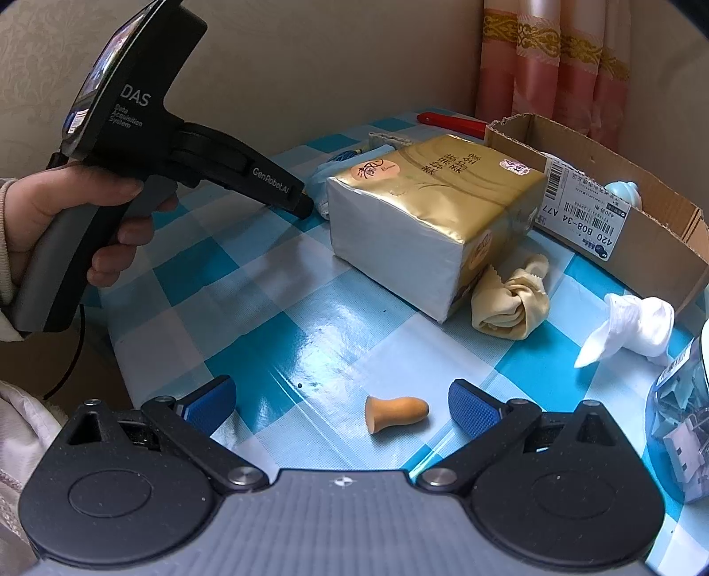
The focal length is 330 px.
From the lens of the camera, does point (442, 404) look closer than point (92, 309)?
Yes

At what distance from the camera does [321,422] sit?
0.147m

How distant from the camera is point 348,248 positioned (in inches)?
8.17

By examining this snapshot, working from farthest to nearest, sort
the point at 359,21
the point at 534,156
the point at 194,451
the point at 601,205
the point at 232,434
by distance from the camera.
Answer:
the point at 359,21
the point at 534,156
the point at 601,205
the point at 232,434
the point at 194,451

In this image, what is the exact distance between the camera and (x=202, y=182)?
32.3 centimetres

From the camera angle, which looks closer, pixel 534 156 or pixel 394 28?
pixel 534 156

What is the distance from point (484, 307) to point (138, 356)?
203mm

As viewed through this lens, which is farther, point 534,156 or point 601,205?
point 534,156

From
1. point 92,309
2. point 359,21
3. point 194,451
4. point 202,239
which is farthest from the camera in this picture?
point 359,21

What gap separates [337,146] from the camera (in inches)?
14.51

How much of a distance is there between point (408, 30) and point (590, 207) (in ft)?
1.274

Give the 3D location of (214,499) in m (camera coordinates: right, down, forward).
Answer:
(-0.023, 0.035, 0.049)

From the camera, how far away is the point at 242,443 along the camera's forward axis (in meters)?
0.140

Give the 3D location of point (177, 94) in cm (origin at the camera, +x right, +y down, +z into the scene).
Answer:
(-16.1, -20.4, 24.4)

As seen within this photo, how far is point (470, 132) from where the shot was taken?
15.53 inches

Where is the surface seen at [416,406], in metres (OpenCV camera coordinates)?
(0.033, 0.045, 0.139)

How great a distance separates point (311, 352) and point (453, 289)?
0.080 meters

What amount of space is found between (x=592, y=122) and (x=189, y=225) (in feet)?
2.538

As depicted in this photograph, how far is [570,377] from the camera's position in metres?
0.152

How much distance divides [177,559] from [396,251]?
0.547ft

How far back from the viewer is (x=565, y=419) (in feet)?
0.249

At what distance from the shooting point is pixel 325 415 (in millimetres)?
149

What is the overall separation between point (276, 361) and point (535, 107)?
55.6cm
